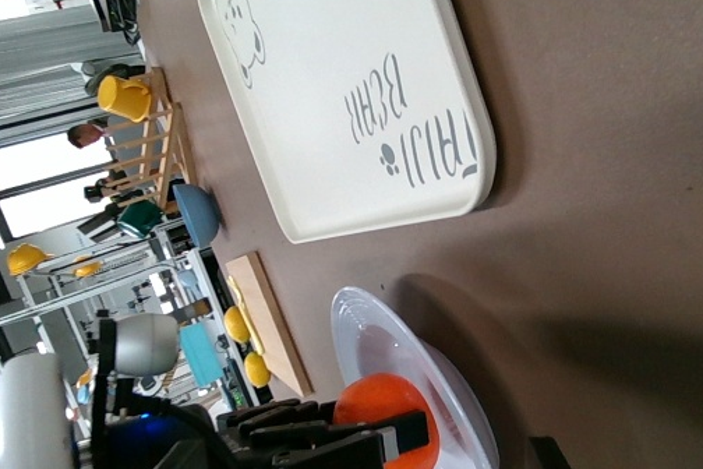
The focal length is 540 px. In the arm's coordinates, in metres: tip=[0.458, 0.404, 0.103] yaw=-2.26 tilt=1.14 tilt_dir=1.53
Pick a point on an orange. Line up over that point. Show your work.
Orange: at (377, 397)
Where the gripper would land: (608, 316)
Error right in the image ≈ -0.107 m
Error up in the image ≈ -0.147 m
Image right, in the arm's axes = (cos(yaw), sin(yaw)) = (cos(-2.26), sin(-2.26)) = (-0.636, -0.772)
Image up, in the arm's axes = (-sin(yaw), cos(yaw)) = (0.772, -0.636)
Move = error right × image right + error up × image up = -0.107 × (-0.636, -0.772) + (-0.147) × (0.772, -0.636) = (-0.045, 0.176) m
Goal = tip + move = (0.458, 0.404) + (-0.045, 0.176) = (0.413, 0.580) m
Length of the move = √((-0.045)² + 0.176²) = 0.182 m
Already lined up (within 0.02 m)? 0.182 ≥ 0.02, so no
